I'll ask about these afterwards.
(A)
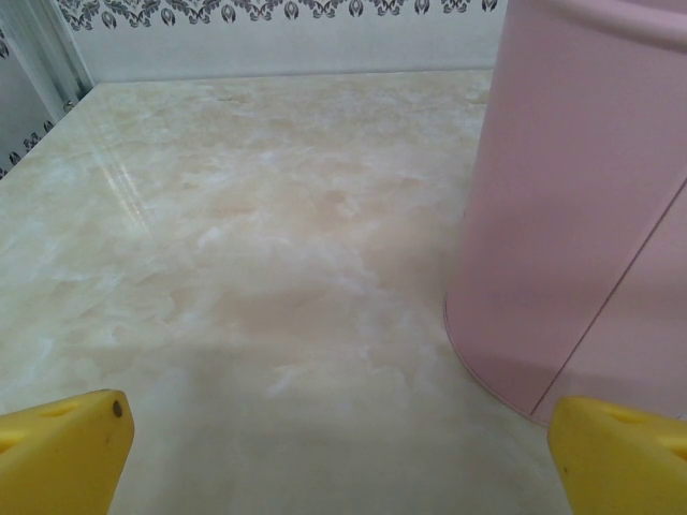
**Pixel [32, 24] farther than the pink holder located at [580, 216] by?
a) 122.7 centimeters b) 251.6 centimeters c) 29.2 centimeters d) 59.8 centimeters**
c)

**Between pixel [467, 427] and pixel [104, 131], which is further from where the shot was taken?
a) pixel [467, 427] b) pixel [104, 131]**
b)

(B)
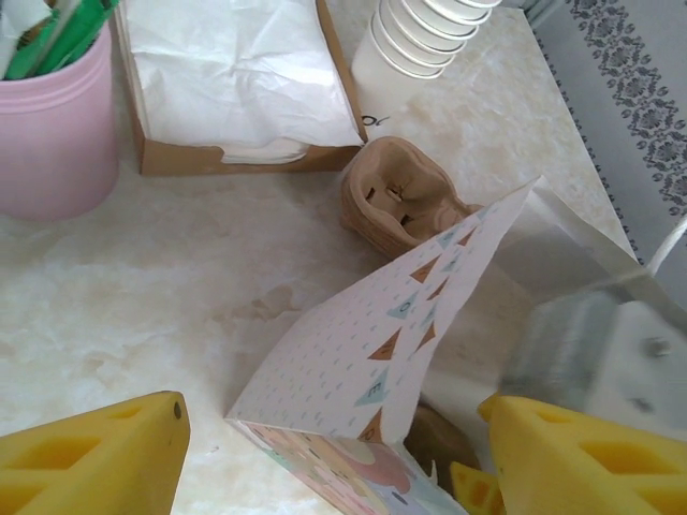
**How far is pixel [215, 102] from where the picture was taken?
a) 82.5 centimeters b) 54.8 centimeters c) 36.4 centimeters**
c)

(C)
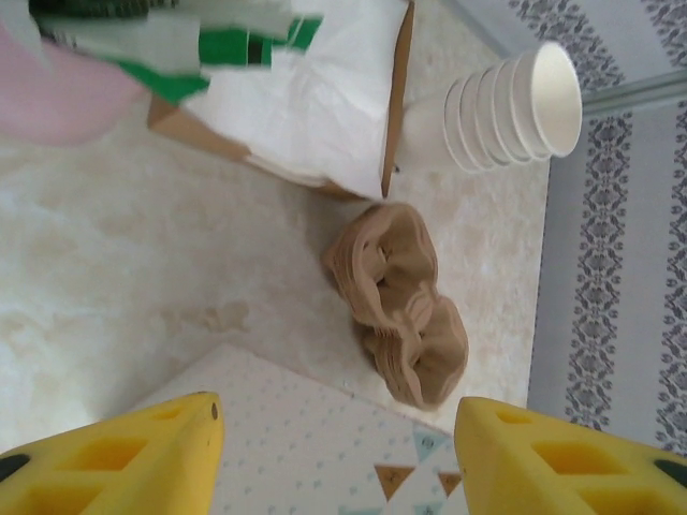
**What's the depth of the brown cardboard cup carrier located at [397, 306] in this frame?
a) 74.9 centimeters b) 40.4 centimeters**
b)

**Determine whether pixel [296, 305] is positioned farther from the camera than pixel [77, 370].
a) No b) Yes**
b)

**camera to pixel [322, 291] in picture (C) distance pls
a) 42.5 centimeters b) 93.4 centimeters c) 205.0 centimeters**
a)

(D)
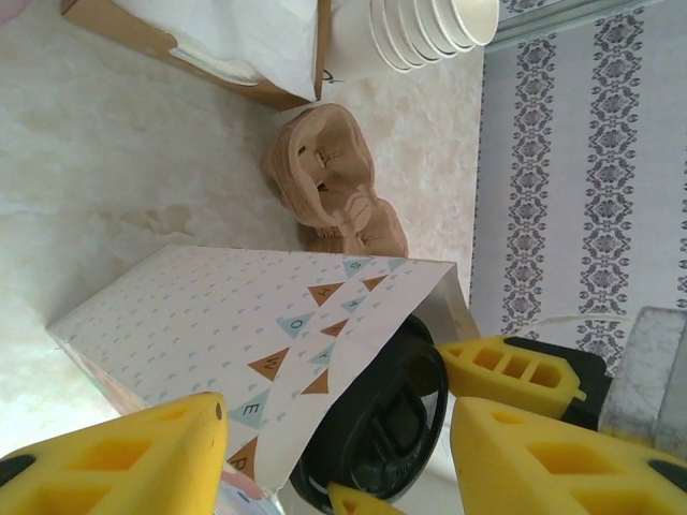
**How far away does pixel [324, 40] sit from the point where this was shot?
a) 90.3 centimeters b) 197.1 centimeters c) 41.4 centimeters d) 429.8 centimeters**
c)

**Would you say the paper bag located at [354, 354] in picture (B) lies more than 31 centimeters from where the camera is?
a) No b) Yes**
a)

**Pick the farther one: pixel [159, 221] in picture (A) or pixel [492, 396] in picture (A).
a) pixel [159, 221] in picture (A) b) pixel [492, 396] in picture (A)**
a)

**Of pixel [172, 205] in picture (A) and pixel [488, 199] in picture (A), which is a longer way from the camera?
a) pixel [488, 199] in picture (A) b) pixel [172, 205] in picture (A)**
b)

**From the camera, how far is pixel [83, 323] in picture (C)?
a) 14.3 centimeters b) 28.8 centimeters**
b)

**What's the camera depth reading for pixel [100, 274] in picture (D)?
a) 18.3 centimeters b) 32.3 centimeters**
b)

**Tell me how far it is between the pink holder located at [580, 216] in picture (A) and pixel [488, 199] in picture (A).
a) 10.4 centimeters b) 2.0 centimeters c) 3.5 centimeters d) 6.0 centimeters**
c)

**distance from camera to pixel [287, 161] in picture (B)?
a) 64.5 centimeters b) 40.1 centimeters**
b)

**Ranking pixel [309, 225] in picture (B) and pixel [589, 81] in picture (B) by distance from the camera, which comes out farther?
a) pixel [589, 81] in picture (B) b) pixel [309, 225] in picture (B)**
a)

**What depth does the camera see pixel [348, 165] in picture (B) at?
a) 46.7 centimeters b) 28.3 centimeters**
a)

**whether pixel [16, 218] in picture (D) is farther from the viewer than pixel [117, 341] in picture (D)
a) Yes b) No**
a)

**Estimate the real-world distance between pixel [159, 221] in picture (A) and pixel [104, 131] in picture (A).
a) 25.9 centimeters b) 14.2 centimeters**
b)

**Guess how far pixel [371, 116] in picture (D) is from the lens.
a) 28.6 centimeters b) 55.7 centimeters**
b)

